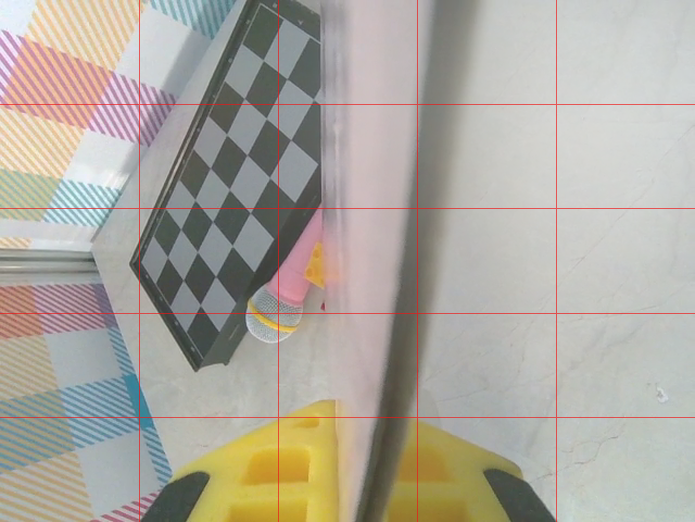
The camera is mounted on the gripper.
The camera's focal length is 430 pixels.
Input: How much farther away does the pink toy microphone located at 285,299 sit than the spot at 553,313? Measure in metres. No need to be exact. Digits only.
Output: 0.09
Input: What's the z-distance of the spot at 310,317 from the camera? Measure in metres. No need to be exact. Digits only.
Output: 0.41
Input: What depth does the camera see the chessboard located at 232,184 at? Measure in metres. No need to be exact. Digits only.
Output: 0.42
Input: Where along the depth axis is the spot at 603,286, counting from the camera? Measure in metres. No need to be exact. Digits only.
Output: 0.27
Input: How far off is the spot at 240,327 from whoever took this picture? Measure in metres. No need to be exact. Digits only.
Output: 0.45
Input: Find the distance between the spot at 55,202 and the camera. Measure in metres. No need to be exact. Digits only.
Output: 0.60
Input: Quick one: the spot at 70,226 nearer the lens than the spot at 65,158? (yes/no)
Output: No.
